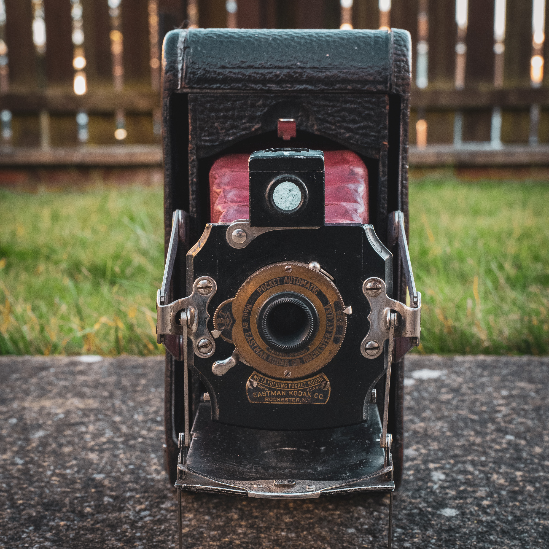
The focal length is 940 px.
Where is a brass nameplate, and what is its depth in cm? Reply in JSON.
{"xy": [287, 390], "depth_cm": 34.5}
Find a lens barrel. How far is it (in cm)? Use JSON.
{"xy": [287, 321], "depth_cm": 34.3}
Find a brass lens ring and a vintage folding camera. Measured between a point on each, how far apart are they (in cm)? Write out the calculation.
Brass lens ring: pixel (292, 334), depth ~ 34.2 cm
Vintage folding camera: pixel (283, 268), depth ~ 33.5 cm
Gap across the image ~ 2.4 cm
Depth gap = 34.2 - 33.5 = 0.7 cm
Distance = sqrt(gap across the image**2 + depth gap**2) = sqrt(2.4**2 + 0.7**2) = 2.5 cm
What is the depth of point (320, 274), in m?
0.335
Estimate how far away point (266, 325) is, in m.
0.336
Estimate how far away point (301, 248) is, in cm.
33.7
